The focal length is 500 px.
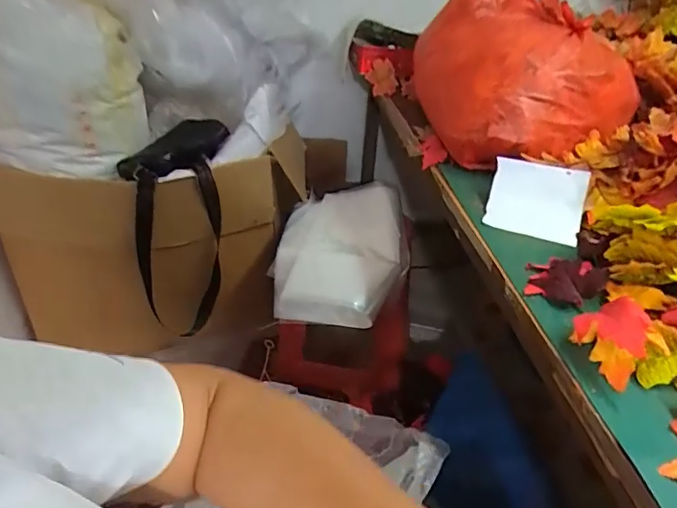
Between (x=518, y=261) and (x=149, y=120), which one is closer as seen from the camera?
(x=518, y=261)

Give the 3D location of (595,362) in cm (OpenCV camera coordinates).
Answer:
(28.3, 11.9, 54.6)

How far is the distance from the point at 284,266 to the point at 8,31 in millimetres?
678

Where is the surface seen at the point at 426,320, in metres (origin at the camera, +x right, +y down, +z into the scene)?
(0.308, 0.231, 1.734)

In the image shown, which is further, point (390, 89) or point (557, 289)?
point (390, 89)

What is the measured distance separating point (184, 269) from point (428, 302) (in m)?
0.87

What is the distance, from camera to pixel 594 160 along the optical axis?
824 mm

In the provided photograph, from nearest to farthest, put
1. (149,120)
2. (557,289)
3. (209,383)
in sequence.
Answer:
(209,383) → (557,289) → (149,120)

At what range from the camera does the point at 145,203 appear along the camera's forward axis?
1.07 m

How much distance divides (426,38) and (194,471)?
3.079 feet

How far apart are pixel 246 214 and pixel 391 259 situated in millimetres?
383

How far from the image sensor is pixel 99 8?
98.7 centimetres

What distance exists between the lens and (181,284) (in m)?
1.23

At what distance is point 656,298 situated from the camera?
2.002ft

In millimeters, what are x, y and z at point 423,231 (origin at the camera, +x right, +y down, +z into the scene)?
(300, -79, 1751)

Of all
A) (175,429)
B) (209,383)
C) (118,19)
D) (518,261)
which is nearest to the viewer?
(175,429)

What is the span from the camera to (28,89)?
37.60 inches

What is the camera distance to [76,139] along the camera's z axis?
1.01 metres

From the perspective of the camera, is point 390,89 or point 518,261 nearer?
point 518,261

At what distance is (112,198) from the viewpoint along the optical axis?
3.529 feet

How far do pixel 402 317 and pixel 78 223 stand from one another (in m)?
0.82

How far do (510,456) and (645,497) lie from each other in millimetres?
586

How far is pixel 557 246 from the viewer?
76.5 centimetres
